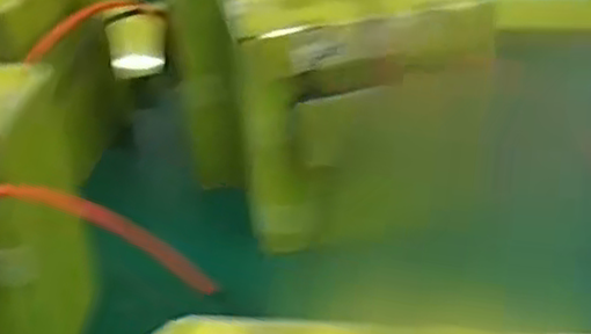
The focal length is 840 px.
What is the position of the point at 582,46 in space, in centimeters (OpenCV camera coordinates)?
(18.0, -7.5, 52.0)

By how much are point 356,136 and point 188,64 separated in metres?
0.125

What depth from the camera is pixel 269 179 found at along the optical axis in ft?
1.564

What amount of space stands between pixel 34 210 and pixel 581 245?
0.304 metres

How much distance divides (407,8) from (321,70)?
5.7 centimetres

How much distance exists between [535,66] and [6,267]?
1.098ft

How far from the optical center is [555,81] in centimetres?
52.6

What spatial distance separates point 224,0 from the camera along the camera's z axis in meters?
0.464

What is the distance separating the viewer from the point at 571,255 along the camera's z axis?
1.581ft

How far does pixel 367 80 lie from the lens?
451mm

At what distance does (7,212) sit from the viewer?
0.374m

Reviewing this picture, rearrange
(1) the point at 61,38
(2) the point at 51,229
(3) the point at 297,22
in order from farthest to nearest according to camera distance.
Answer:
(1) the point at 61,38 → (3) the point at 297,22 → (2) the point at 51,229

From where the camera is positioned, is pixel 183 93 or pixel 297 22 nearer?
pixel 297 22

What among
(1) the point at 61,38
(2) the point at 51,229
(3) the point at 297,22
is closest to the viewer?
(2) the point at 51,229

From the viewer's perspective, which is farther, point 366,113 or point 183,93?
point 183,93

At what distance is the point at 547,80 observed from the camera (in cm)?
52.7

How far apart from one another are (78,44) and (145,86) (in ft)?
0.588

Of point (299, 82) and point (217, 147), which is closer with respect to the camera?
point (299, 82)

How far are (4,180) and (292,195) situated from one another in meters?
0.164

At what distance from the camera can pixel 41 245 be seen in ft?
1.304

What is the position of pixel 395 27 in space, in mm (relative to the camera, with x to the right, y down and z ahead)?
(53, -74, 442)

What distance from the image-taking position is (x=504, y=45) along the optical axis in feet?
1.719

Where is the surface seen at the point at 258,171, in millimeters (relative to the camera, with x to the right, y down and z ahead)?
(-21, 2, 478)
